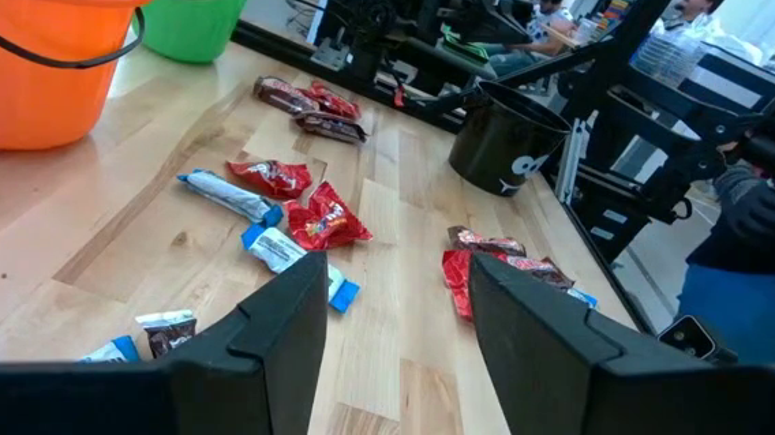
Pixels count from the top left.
- With the picture turned half a revolution, where would the dark brown candy bar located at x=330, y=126 lie relative to the gripper, left or right?
- Right
- From the camera's view, which way, right or left, would the gripper need to slide to meet the dark brown candy bar?
- Left
